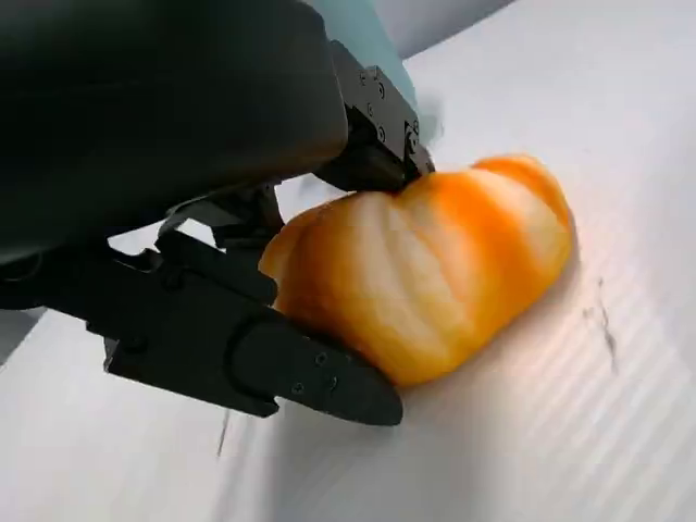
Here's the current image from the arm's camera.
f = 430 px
I'm wondering how far point (372, 315) is from point (672, 442). Report lengths in cm. Reply in plain English.
=> approx 7.1 centimetres
What is the distance between the camera and point (463, 457)? Report lengths in cm. Reply in plain English.
=> About 11.3 centimetres from the camera.
For this photo, is point (372, 315) or point (532, 53) closer to the camera? Reply in plain English.
=> It looks like point (372, 315) is nearer.
Quick one: depth of point (621, 202)? Report lengths in cm. Reply in plain English.
=> I'd say 13.6 centimetres.
Which one is more distant from the lens: point (672, 442) or point (39, 387)? Reply in plain English.
=> It would be point (39, 387).
